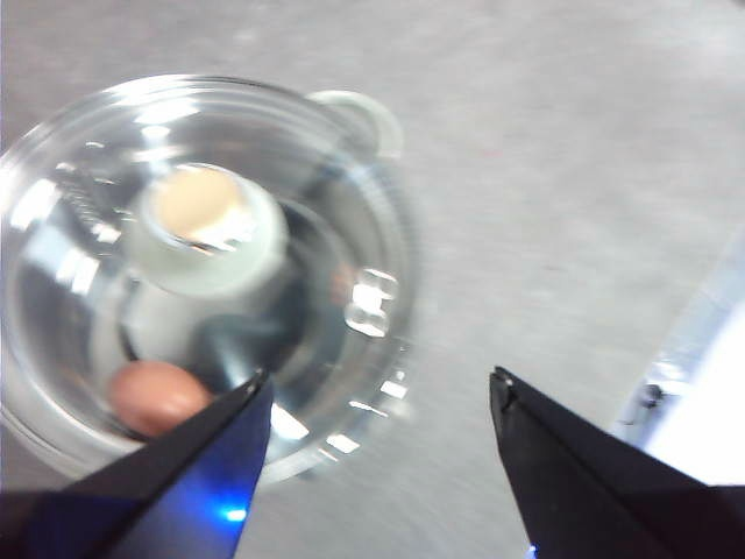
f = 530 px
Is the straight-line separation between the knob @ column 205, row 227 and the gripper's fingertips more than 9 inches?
Nope.

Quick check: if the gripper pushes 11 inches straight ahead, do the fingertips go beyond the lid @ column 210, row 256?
Yep.

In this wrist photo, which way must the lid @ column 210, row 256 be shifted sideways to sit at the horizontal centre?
Right.

